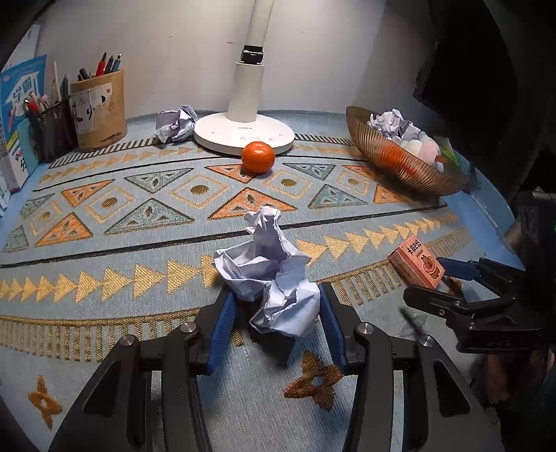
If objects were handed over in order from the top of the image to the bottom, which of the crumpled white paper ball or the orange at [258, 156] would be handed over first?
The orange.
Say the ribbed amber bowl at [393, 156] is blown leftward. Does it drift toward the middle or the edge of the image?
The middle.
